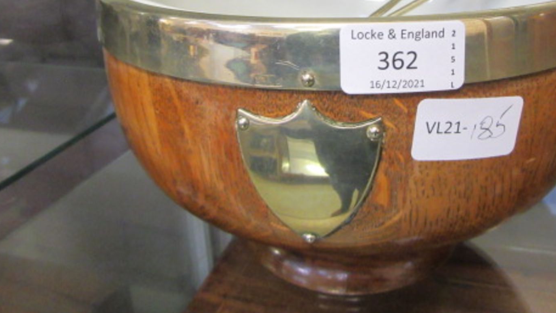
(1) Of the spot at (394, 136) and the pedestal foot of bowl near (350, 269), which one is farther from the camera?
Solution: The pedestal foot of bowl near (350, 269).
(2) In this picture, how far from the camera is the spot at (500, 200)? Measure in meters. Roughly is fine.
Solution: About 0.36m.
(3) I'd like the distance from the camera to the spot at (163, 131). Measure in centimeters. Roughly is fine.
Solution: About 36cm.
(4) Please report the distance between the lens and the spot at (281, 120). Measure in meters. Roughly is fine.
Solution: About 0.33m.
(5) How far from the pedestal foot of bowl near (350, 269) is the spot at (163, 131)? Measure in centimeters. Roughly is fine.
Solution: About 12cm.
